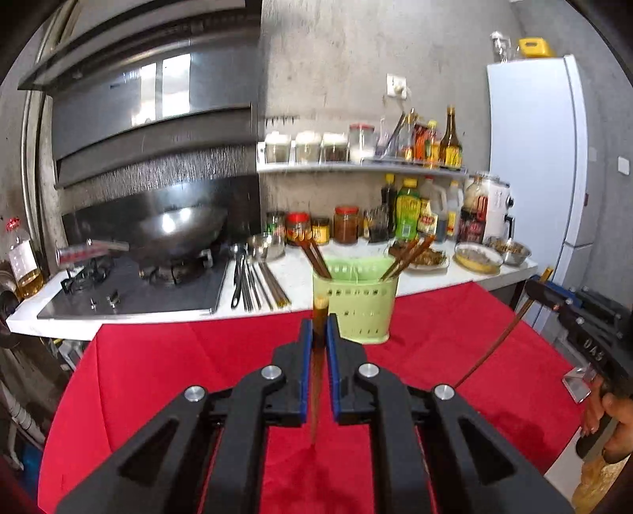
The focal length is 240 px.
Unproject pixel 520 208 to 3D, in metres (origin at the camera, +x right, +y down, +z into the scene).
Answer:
(0.919, -0.260, 0.785)

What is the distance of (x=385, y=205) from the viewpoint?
874mm

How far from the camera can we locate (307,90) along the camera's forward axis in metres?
0.683

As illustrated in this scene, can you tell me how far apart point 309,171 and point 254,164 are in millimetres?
194

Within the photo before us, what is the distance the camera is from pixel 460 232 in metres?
0.834

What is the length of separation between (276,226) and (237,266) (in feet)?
0.649

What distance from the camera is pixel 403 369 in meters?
0.356

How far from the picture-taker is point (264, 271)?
68.5cm

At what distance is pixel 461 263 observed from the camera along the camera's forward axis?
0.714m

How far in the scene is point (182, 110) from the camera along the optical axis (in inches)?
22.64

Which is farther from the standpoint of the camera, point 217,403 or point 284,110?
point 284,110

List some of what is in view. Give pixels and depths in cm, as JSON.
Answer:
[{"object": "desk", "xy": [296, 273], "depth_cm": 67.9}, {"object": "red cloth", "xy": [157, 376], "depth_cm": 32.1}]

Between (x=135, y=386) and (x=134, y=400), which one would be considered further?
(x=135, y=386)

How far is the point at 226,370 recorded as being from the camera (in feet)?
1.162

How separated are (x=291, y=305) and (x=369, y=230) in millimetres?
467

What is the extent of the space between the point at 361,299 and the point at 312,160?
0.514 meters

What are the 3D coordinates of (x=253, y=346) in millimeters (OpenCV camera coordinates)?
(-111, 144, 410)

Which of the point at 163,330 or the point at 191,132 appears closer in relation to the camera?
the point at 163,330
